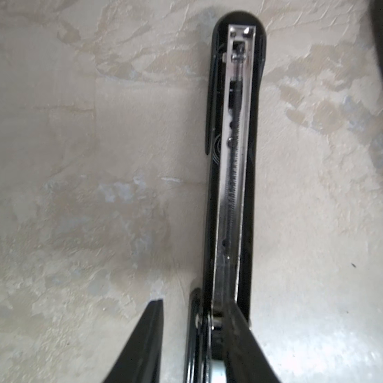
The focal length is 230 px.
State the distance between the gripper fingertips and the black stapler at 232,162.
6.8 centimeters.
